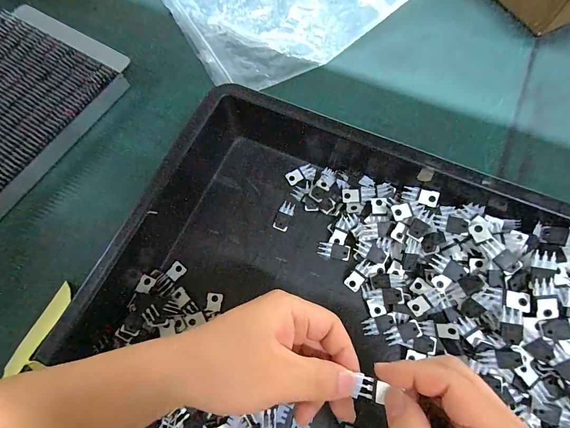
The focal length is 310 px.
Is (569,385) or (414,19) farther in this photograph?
(414,19)

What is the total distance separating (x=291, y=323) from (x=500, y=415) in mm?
121

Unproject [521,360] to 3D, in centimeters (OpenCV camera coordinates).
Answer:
(19.5, 12.1, 25.4)

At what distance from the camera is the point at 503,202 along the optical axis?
0.984 ft

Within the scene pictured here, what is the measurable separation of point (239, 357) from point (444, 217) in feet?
0.750

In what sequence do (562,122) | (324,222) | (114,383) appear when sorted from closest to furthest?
(114,383) → (324,222) → (562,122)

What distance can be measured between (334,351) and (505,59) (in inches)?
18.26

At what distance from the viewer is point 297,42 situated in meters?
0.447

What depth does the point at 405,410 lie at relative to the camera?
179mm

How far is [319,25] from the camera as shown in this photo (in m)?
0.455

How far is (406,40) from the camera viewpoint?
0.441 metres

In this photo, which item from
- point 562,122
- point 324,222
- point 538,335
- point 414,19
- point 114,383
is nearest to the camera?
point 114,383

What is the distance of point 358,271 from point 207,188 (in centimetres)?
19.1

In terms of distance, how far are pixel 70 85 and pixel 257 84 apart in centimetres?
23.8

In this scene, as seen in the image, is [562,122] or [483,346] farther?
[562,122]

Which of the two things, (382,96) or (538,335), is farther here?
(382,96)

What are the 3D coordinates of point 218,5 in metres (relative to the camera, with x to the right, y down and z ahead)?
(-0.105, -0.327, 0.482)

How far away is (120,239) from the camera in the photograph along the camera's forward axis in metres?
0.269

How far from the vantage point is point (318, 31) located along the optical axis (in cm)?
45.3

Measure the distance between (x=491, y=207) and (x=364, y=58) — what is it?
0.870 feet

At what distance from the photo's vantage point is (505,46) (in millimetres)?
436

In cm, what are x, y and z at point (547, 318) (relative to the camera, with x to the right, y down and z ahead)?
(21.4, 8.5, 25.0)

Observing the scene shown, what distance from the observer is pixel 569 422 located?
25.6cm
